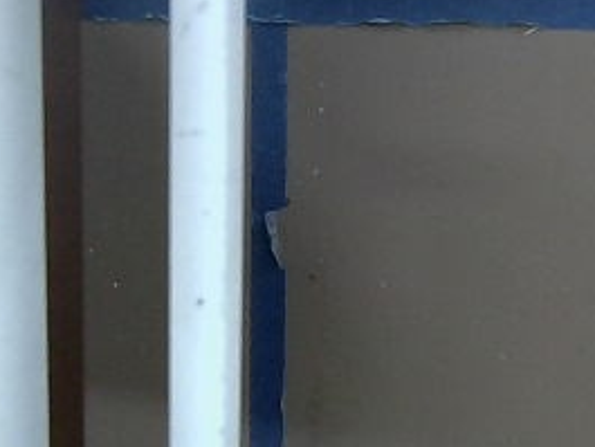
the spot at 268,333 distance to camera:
0.288 meters
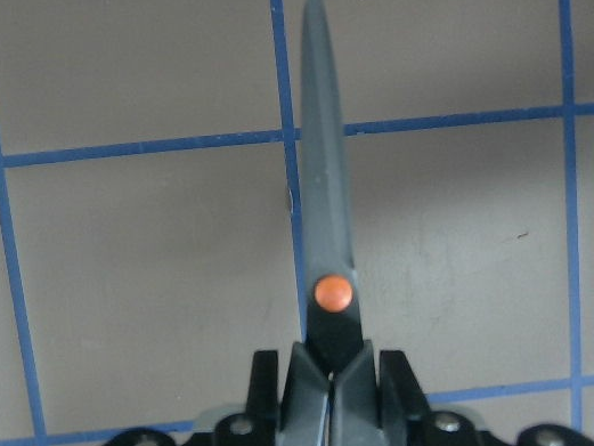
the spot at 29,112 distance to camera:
0.433 meters
